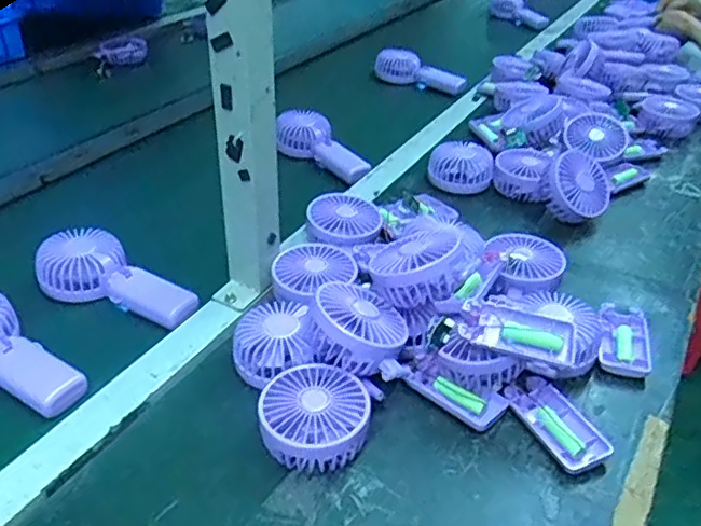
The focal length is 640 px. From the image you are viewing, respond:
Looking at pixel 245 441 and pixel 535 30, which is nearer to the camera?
pixel 245 441

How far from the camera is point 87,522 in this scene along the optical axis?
0.464 m

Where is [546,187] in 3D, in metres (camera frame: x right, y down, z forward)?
(0.250, -0.097, 0.813)

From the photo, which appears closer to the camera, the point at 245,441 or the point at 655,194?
the point at 245,441

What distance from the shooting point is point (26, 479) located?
1.592 ft

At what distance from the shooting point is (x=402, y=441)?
528mm

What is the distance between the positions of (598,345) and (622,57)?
78.2cm

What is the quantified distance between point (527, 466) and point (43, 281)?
508mm

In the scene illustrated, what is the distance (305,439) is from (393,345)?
0.343 feet

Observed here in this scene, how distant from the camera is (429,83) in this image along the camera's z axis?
126.1 cm

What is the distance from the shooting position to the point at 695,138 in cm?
104.3

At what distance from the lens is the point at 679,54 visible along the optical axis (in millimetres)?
1364

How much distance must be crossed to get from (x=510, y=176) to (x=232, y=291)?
0.409 meters

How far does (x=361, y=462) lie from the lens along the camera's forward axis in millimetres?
509

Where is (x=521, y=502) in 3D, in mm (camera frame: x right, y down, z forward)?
(129, 181, 481)

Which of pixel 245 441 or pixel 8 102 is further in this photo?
pixel 8 102

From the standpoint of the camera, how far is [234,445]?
52.3 centimetres

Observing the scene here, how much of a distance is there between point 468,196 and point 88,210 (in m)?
0.503

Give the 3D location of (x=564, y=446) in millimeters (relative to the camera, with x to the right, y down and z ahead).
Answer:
(172, 148, 512)

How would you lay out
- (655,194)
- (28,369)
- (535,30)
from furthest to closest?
(535,30), (655,194), (28,369)

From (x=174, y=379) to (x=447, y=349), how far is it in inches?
9.72

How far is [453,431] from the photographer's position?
54.2 cm

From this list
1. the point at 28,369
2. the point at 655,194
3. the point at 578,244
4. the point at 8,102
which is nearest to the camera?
the point at 28,369
